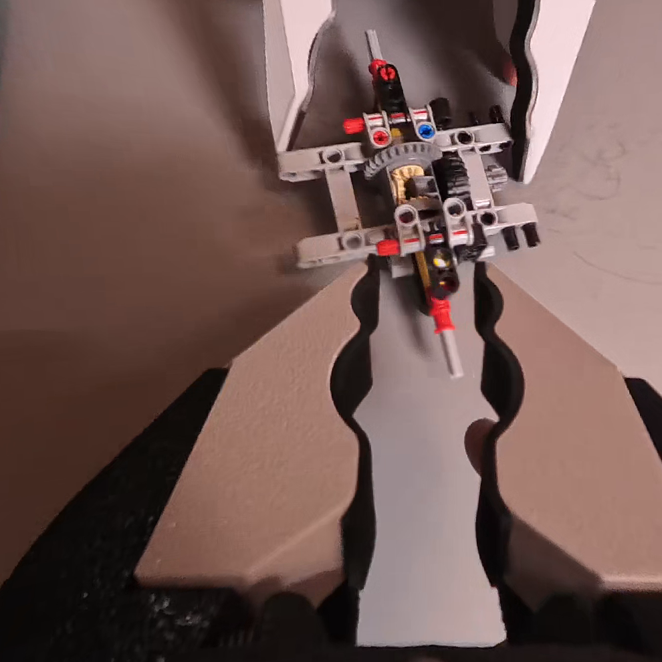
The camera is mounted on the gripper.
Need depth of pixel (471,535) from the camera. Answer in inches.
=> approx. 6.9 inches
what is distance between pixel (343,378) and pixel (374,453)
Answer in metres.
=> approx. 0.094 metres
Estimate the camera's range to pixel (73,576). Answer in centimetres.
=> approx. 7.1 centimetres
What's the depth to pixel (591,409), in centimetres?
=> approx. 8.0 centimetres
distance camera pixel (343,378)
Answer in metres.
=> approx. 0.097 metres
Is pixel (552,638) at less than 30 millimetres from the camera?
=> no
